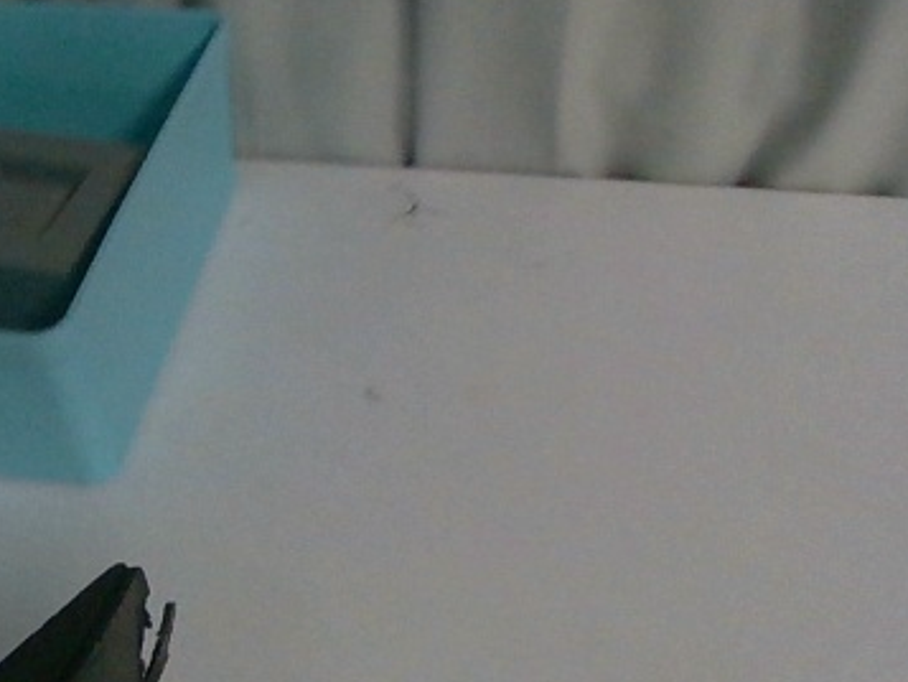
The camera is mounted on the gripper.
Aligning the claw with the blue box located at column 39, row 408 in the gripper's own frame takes 16 cm left and 15 cm down.
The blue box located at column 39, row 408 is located 33 cm from the end effector's fingertips.
